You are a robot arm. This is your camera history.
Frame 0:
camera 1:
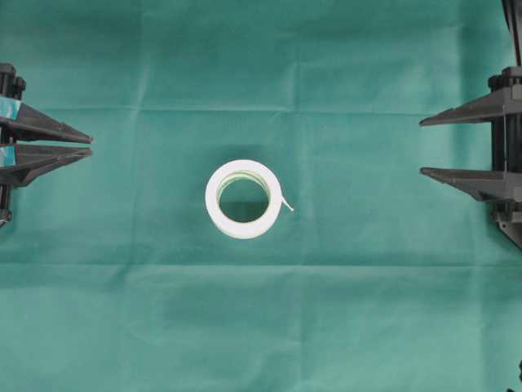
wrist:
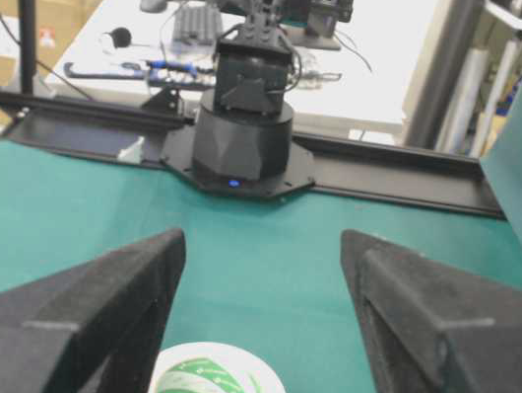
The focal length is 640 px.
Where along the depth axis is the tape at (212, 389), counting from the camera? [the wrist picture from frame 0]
approx. 492 mm

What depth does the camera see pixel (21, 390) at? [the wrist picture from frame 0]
approx. 78 mm

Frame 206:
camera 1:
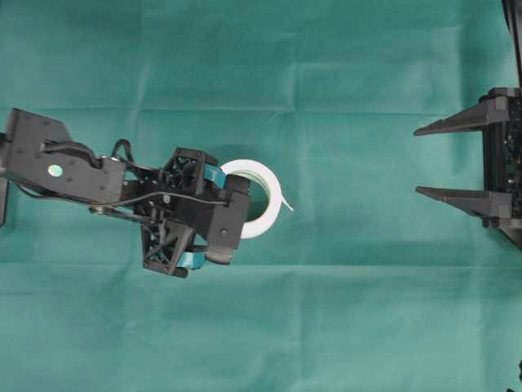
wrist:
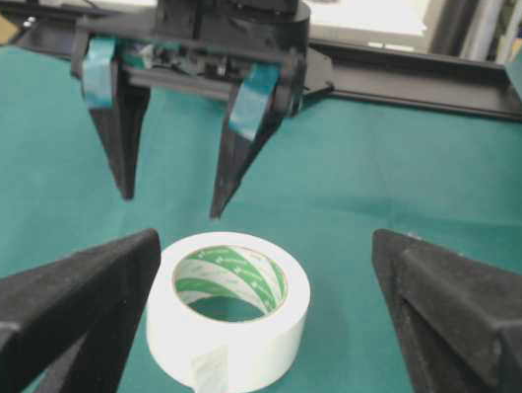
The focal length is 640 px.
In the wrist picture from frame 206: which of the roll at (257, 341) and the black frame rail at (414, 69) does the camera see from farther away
the black frame rail

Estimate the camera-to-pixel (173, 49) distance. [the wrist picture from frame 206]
approx. 346 mm

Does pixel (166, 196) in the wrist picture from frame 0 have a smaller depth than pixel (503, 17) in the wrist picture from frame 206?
yes

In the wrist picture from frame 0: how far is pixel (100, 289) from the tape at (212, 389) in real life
approx. 409 mm

